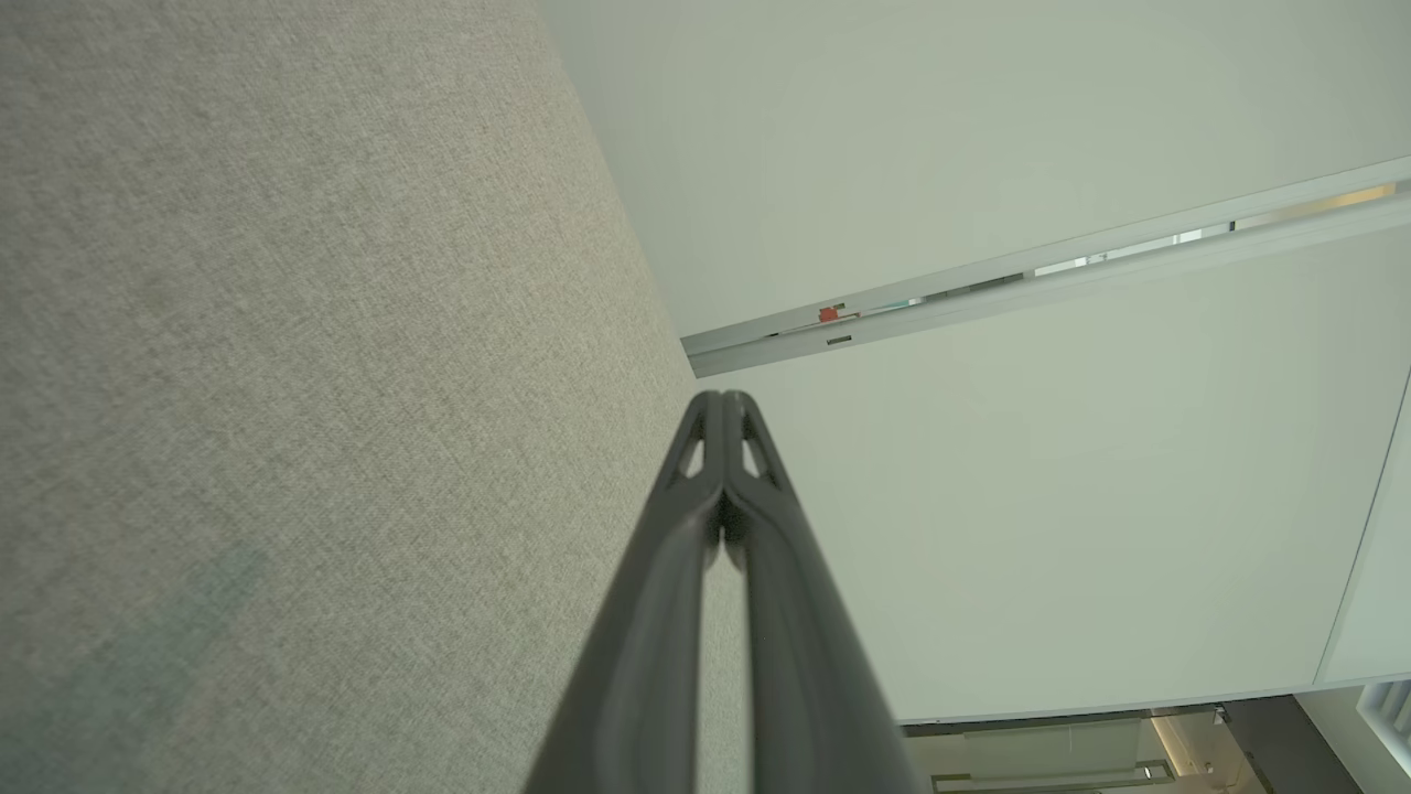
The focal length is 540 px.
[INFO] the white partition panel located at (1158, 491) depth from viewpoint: 80.8 cm
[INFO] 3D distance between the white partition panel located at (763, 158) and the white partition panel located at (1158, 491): 78.1 cm
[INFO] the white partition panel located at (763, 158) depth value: 68.0 cm
